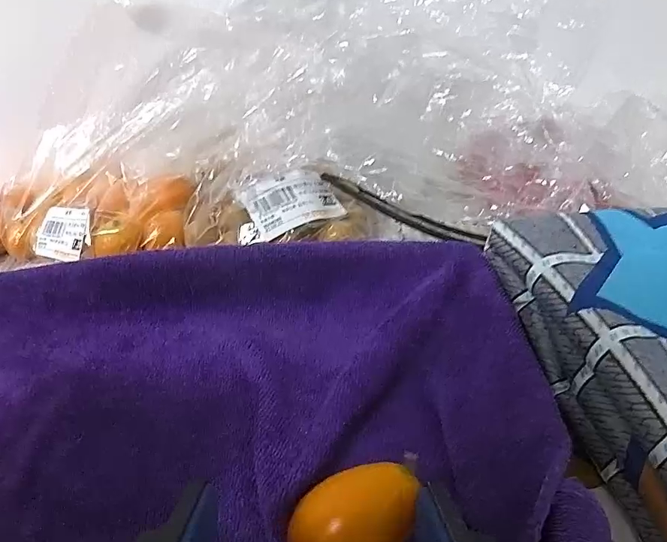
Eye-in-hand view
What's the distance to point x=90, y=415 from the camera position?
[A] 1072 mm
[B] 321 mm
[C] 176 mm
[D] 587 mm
[C] 176 mm

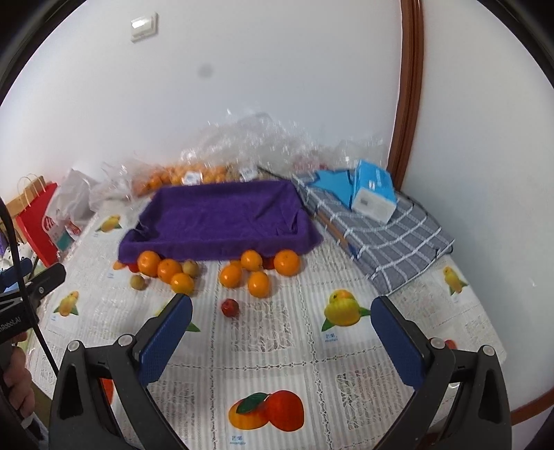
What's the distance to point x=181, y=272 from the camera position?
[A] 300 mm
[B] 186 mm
[A] 300 mm

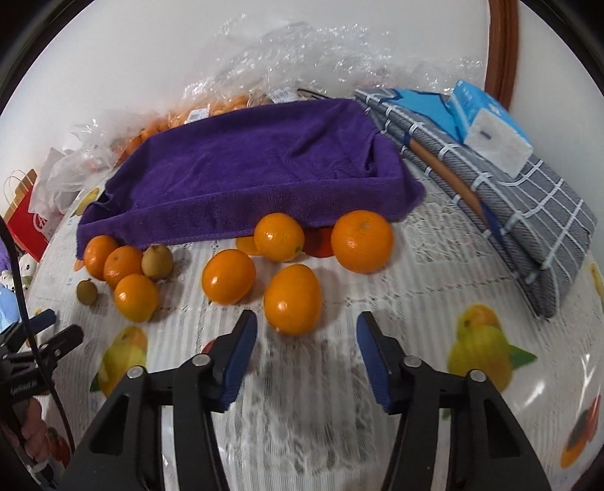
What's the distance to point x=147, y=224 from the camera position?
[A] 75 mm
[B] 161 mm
[B] 161 mm

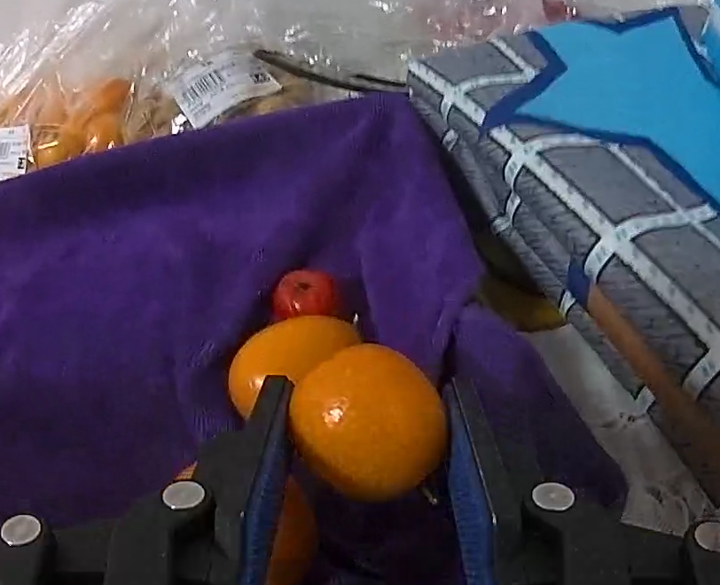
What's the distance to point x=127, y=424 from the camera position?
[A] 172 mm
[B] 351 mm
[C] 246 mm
[A] 172 mm

